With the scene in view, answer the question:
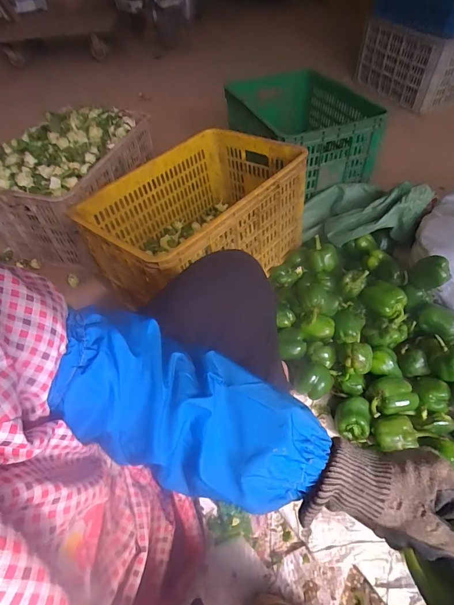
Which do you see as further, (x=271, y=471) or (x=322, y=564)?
(x=322, y=564)

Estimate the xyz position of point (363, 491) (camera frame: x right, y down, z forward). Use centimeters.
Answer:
(10.6, 14.7, 27.1)

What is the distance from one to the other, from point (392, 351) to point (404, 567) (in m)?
0.406

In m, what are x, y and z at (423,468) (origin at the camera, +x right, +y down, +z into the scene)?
(0.155, 0.130, 0.273)

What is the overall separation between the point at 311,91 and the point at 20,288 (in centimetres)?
132.7

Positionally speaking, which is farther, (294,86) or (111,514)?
(294,86)

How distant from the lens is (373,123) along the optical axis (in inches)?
38.62

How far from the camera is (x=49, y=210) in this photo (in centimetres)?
91.7

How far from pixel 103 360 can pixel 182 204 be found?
2.995 feet

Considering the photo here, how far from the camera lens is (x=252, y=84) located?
1.224 metres

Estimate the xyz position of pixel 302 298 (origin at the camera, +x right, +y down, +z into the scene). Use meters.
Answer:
(0.194, -0.010, 0.895)

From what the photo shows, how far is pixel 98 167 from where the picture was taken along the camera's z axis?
3.281 feet

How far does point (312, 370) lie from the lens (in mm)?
760

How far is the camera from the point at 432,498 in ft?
0.859

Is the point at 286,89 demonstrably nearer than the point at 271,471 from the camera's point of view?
No

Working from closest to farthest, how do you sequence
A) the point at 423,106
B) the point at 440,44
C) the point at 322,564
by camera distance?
the point at 322,564
the point at 440,44
the point at 423,106

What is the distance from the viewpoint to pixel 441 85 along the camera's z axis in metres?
1.598

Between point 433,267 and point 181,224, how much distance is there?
697 mm

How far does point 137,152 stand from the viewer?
1.150 metres

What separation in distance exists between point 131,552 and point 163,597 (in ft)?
0.184

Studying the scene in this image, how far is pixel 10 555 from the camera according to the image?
5.71 inches

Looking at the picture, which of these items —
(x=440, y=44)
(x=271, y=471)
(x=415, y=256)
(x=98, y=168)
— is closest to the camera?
(x=271, y=471)

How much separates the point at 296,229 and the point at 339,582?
81.9 cm
